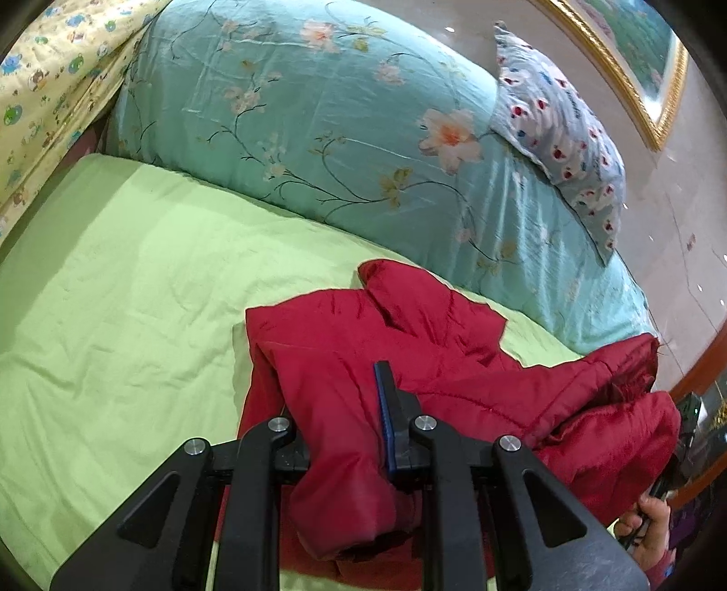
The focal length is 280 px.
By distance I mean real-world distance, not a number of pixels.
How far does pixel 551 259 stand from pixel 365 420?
2.032 feet

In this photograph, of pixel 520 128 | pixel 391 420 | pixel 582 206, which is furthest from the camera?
pixel 582 206

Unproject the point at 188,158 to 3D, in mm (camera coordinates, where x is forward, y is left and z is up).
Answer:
(355, 260, 223)

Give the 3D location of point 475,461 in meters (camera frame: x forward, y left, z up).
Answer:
(0.065, -0.036, -0.048)

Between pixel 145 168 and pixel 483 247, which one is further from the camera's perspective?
pixel 483 247

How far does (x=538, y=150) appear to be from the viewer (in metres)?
0.369

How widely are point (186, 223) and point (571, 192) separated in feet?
2.385

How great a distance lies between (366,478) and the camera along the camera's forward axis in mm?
68

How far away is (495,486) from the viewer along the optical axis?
0.188ft

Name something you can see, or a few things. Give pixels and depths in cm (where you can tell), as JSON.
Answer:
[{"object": "grey patterned pillow", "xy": [559, 137], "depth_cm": 34.1}, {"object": "green bed sheet", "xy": [114, 296], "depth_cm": 22.5}, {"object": "red padded jacket", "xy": [409, 337]}, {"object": "teal flowered quilt", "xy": [318, 114], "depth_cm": 32.4}]

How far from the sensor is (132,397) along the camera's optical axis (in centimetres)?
18.4

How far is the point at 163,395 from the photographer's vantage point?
204mm

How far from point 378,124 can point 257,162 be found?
185mm

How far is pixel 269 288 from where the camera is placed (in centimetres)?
33.0

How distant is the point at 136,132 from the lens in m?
0.309

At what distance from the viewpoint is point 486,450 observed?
70 millimetres

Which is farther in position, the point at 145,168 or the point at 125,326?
the point at 145,168

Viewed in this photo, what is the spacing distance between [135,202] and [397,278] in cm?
39.4
